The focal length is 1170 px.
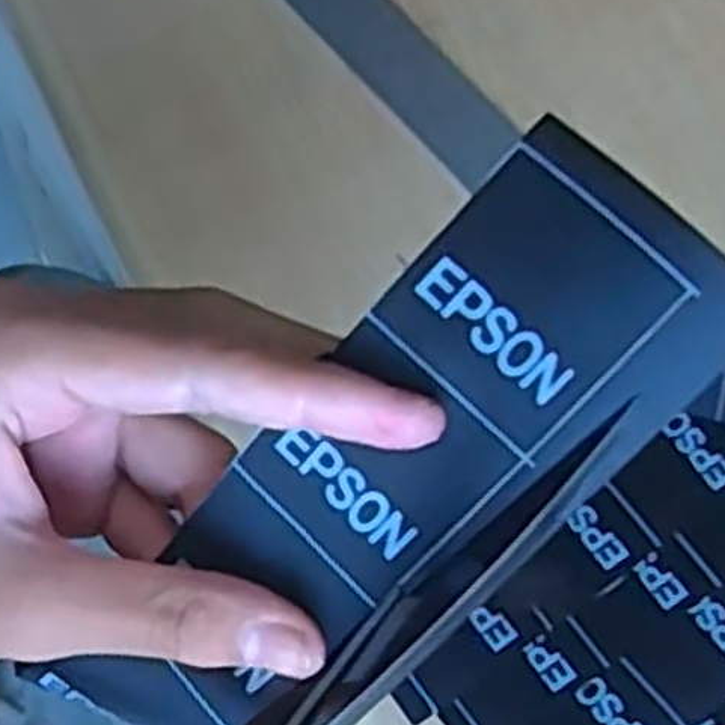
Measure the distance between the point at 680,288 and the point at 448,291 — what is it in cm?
4.0

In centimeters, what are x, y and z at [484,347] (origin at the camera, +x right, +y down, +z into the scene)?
(2.1, -0.2, 21.7)

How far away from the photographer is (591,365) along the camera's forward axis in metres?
0.21

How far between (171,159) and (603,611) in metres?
0.20

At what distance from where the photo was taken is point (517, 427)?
217mm

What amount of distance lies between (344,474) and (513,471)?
31 mm

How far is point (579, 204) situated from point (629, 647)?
0.508ft

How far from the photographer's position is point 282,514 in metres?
0.23

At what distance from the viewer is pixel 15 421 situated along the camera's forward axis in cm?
21.6

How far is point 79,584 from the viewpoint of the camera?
21.6 centimetres

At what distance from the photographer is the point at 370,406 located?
0.689 feet

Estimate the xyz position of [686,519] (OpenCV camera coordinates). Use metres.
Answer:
(0.091, 0.046, 0.342)

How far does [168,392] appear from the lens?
21.1 cm

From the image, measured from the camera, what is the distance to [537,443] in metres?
0.22

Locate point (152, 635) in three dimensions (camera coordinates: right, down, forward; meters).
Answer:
(-0.040, 0.052, 0.216)

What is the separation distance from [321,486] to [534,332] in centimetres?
4.8

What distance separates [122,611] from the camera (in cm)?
21.5
